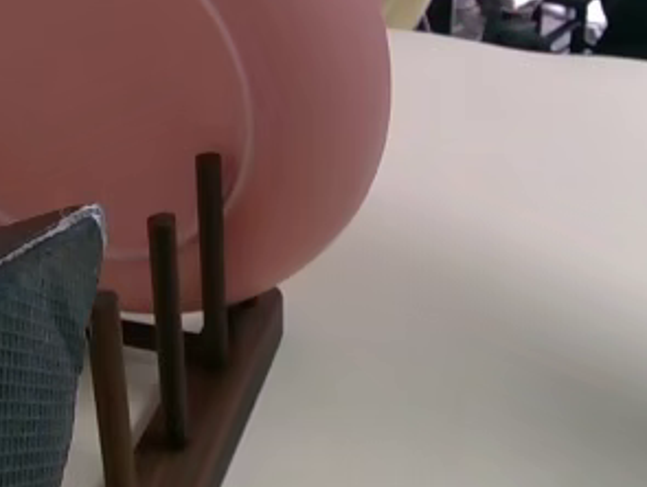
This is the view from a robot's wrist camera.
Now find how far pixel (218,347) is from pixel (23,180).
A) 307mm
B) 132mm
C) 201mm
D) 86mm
D) 86mm
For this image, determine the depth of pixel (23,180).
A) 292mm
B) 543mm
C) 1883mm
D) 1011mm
A) 292mm
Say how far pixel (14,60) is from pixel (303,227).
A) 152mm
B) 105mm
B) 105mm
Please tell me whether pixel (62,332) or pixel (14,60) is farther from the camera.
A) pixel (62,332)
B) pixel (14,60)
B) pixel (14,60)
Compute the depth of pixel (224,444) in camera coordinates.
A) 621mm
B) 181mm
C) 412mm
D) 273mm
D) 273mm
